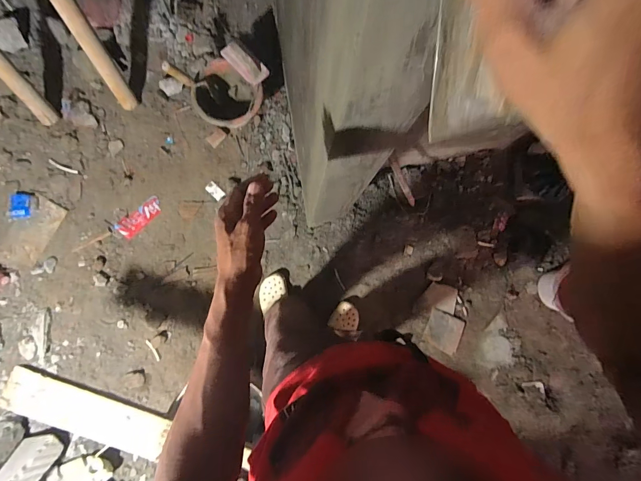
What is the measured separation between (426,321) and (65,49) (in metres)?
1.759

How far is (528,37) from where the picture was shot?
0.146m

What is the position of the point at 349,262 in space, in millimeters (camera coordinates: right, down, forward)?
(117, 87, 1353)

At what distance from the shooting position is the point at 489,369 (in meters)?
1.308

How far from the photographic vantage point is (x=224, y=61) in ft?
3.913

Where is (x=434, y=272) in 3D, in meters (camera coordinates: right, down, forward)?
(0.459, 0.130, 1.372)

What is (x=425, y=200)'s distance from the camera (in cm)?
141.8

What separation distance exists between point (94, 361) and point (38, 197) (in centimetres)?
63.4

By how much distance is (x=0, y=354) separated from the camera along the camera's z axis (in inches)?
46.33

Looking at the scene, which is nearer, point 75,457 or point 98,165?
point 75,457

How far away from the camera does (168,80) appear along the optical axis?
1.335 m

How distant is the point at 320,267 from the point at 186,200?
1.921 feet

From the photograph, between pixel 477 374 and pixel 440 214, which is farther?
pixel 440 214

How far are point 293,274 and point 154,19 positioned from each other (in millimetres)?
1141

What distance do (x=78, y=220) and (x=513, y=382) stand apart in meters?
1.742

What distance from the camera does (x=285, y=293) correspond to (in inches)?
50.11

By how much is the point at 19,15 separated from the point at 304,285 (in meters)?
1.500

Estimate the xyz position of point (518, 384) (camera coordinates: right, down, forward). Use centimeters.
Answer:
(75.2, 54.7, 129.2)

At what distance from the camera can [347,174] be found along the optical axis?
69.0 cm

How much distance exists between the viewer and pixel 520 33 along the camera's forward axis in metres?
0.147
